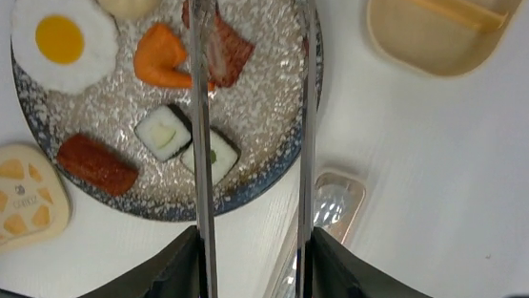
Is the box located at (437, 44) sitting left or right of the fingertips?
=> right
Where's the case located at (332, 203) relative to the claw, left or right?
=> right
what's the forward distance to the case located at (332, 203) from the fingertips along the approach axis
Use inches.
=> 4.8
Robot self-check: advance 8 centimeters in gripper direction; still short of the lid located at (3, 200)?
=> Yes
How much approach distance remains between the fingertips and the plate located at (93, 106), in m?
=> 0.198
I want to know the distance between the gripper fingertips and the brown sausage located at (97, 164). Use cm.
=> 24.3
